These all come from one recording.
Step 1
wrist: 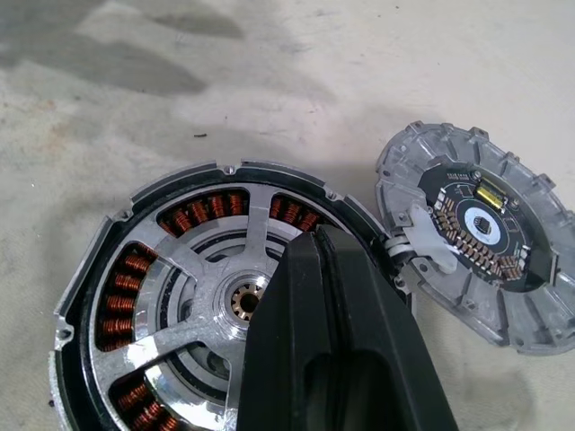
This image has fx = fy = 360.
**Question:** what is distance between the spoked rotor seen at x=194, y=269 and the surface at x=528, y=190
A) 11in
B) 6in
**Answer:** B) 6in

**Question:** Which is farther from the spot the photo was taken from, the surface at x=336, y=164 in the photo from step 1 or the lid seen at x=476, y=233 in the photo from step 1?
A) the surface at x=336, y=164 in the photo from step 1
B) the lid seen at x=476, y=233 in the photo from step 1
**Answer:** A) the surface at x=336, y=164 in the photo from step 1

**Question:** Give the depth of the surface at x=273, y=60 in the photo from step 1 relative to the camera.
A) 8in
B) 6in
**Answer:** A) 8in

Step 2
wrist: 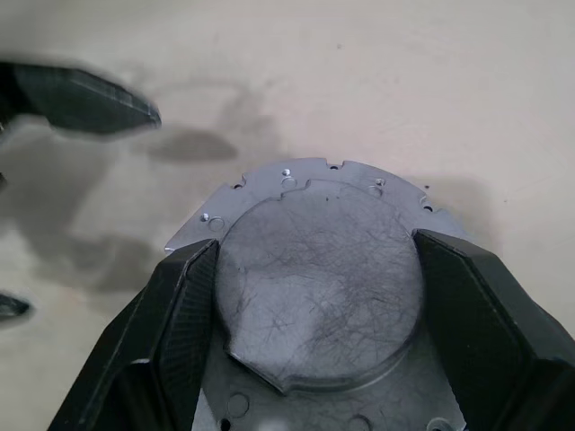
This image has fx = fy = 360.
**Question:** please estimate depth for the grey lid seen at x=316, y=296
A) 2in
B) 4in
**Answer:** B) 4in

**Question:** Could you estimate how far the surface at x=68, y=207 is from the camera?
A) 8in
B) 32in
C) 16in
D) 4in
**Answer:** A) 8in

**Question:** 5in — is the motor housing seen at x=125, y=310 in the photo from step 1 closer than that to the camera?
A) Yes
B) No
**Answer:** A) Yes

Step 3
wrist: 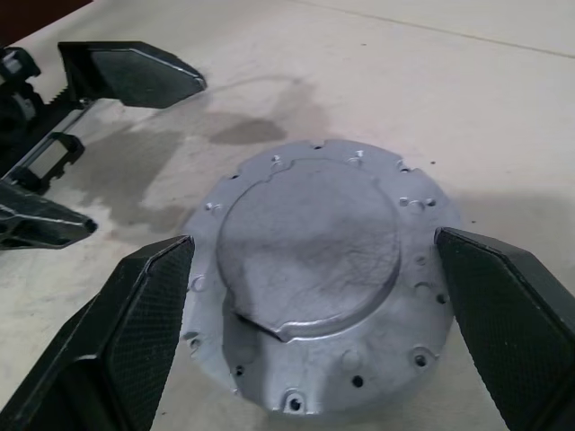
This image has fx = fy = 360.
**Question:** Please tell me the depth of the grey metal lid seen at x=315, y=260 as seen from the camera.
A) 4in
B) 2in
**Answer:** A) 4in

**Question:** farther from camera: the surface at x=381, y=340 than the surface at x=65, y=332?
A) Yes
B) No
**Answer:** A) Yes

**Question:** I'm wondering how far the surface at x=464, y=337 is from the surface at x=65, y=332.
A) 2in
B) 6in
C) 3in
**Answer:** C) 3in

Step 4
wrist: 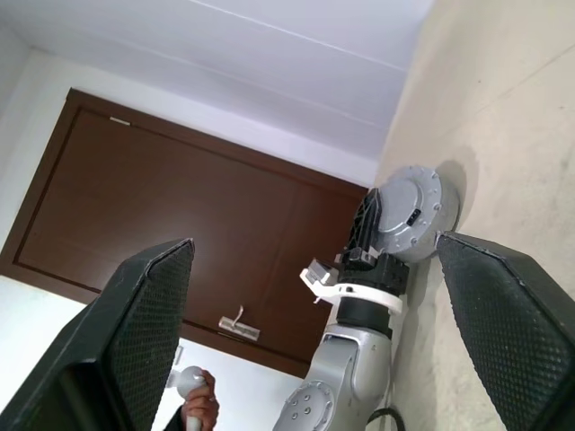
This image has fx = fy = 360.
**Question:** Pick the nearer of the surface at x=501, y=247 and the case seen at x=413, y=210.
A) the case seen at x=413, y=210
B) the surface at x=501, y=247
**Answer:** B) the surface at x=501, y=247

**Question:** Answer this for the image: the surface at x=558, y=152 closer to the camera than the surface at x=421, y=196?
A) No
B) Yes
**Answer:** B) Yes

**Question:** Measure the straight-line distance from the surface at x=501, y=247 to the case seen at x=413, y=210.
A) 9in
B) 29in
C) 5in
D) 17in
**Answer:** A) 9in

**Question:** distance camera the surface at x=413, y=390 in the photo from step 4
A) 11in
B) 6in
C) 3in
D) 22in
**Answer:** A) 11in

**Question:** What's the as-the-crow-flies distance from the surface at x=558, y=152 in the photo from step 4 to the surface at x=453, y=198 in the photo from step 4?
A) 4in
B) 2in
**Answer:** A) 4in

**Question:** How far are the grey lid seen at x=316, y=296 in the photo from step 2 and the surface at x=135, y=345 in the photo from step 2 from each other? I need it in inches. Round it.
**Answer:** 2in

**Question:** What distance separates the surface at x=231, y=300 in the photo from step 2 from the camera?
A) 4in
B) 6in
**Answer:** A) 4in

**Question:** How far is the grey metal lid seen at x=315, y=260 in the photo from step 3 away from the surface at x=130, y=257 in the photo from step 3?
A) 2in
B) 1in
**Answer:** A) 2in

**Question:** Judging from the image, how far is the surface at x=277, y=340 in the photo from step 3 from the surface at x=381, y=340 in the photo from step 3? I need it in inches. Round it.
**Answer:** 1in

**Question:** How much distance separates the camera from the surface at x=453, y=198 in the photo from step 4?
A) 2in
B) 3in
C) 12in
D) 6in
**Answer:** C) 12in

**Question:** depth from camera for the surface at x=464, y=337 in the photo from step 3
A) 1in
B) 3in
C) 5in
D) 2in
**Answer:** B) 3in

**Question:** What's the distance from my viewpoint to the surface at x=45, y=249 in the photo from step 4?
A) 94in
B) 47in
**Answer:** B) 47in

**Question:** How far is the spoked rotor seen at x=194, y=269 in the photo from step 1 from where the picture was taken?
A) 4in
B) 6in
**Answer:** A) 4in

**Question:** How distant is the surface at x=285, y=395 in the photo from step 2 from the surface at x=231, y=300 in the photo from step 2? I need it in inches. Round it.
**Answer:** 1in

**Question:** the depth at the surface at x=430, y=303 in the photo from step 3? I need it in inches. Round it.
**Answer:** 4in

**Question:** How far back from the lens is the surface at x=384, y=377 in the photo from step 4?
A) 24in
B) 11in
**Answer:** B) 11in

